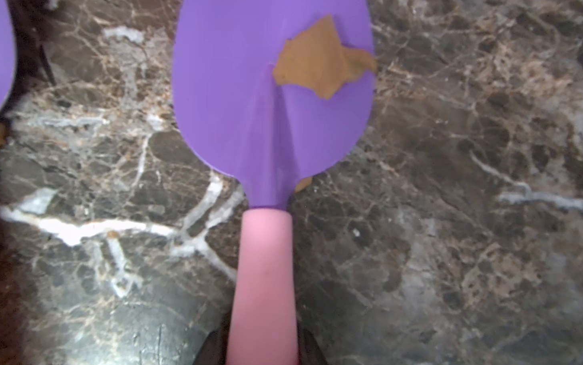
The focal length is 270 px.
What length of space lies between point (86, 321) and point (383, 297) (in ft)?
0.363

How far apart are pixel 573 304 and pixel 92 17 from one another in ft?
0.715

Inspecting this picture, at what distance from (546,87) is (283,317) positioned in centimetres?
14.0

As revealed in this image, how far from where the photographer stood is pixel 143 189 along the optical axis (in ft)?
0.314

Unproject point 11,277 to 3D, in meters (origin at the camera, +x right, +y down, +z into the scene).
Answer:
(-0.102, 0.032, 0.084)

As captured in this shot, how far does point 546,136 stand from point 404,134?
6.0 cm

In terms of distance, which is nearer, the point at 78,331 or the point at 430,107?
the point at 78,331

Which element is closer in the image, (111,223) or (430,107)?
(111,223)

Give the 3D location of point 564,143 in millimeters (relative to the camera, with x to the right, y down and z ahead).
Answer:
(111, -15, 128)

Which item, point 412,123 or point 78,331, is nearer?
point 78,331

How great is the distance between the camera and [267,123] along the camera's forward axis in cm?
9.8

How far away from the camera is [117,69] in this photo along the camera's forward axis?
0.321 feet

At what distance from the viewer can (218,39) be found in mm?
100

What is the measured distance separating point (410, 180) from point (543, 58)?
0.253 feet

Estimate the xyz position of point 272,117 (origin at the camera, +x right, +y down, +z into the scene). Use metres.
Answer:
(-0.008, -0.022, 0.099)

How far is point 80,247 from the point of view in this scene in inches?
3.52

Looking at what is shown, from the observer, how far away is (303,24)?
0.338 feet

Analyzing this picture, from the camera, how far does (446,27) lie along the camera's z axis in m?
0.124

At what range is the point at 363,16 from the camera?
0.116 meters

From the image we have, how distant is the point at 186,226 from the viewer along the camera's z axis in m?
0.097

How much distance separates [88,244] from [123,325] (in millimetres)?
31
